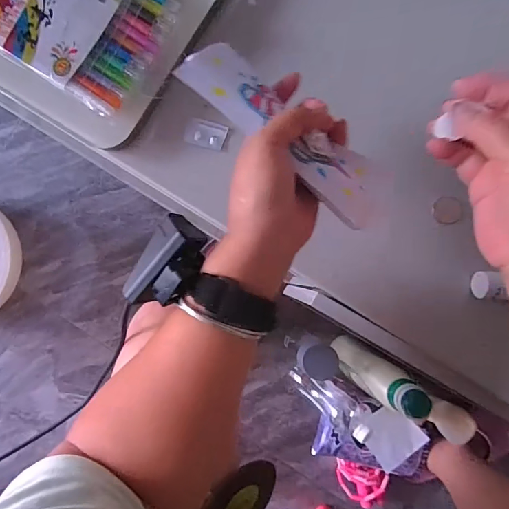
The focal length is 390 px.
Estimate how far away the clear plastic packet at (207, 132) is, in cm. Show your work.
Opposite edges: (185, 128), (227, 140)
True size ≈ 4.0 cm
Size in pixels = sqrt((227 - 185)^2 + (140 - 128)^2) = 44 px
Depth = focal length * true size / size in pixels = 390 * 4.0 / 44 = 35.5 cm
